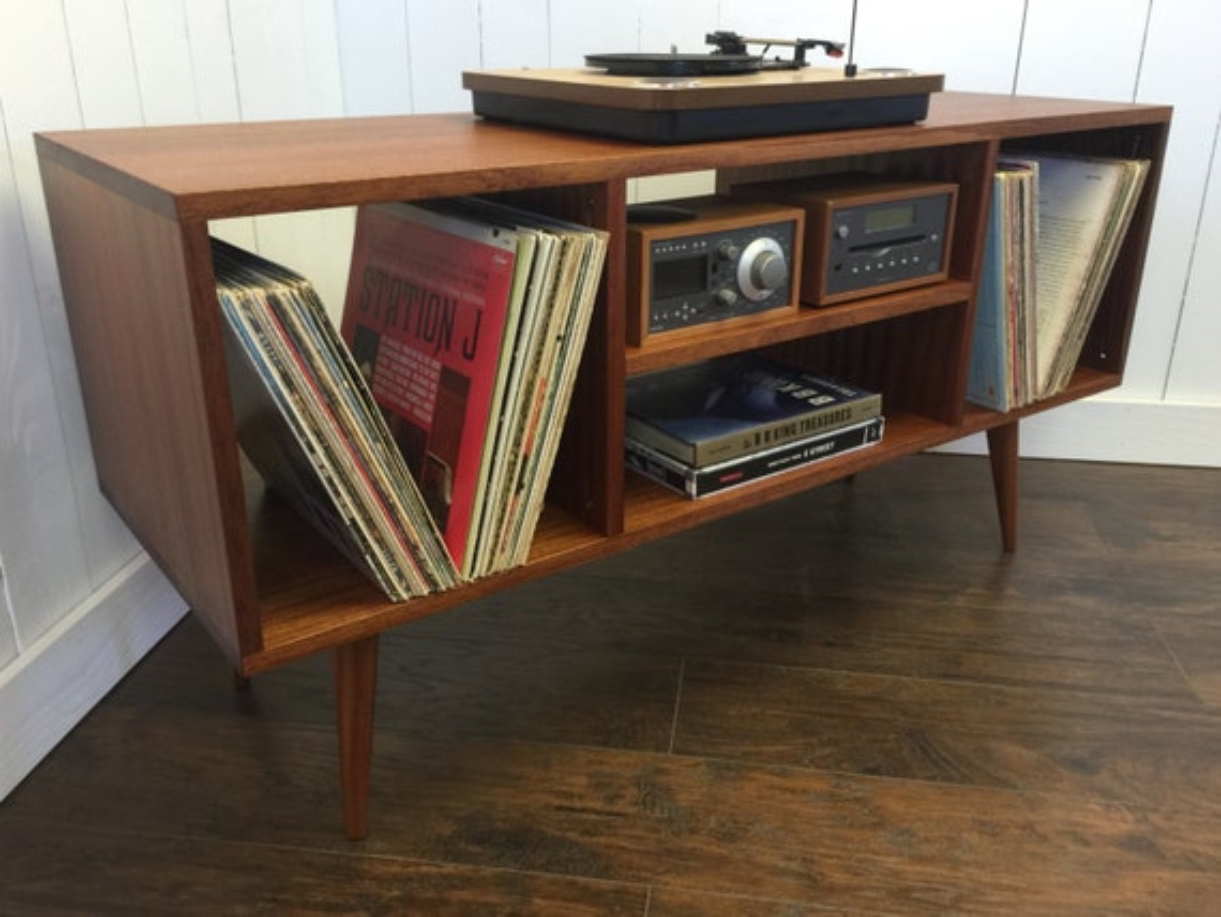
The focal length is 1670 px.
In reality, between the record player and the red album cover, the bigger object is the record player.
From the look of it, the book spine at 748,463 is 1.66 meters from the camera.
The record player lies at roughly 1.47 meters from the camera.
